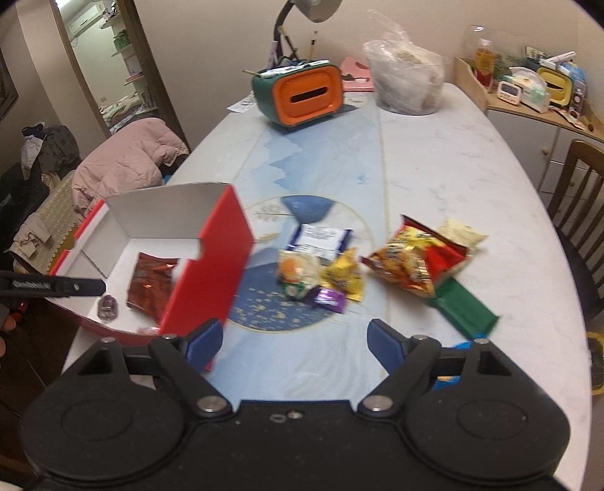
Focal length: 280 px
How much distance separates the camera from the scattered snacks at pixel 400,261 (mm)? The camera is 289 mm from the scattered snacks at pixel 400,261.
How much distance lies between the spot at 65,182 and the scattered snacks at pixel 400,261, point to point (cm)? It's about 199.1 cm.
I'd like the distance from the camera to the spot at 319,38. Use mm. It's 811 mm away.
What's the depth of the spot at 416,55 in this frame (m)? I'd say 0.513 m.
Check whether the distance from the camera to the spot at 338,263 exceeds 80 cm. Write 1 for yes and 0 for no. 0
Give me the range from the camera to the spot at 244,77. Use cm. Roughly 98.4 cm from the viewpoint.
